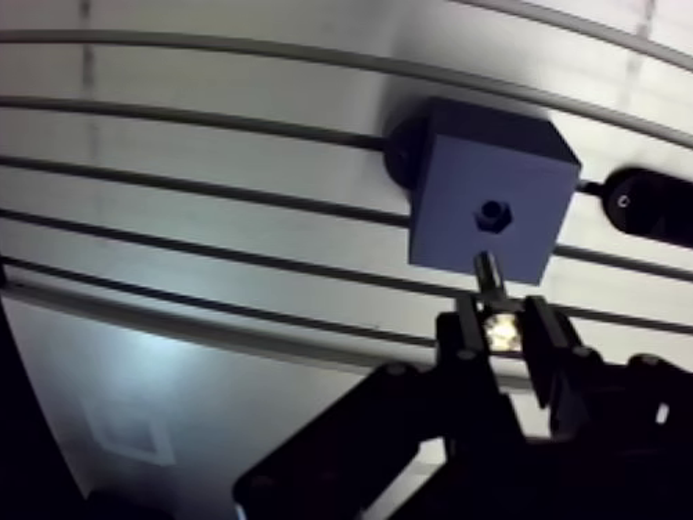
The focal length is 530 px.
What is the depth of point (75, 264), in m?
0.376
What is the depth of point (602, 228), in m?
0.347
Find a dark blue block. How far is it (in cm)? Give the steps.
Pixel: (498, 163)
Edge pixels: (418, 180), (568, 205)
Size in pixels = √((568 - 418)² + (205 - 180)²) = 152 px
Physical size ≈ 7.8 cm
Distance = focal length · physical size / size in pixels = 530 · 7.8 / 152 = 27.2 cm
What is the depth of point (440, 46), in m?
0.285
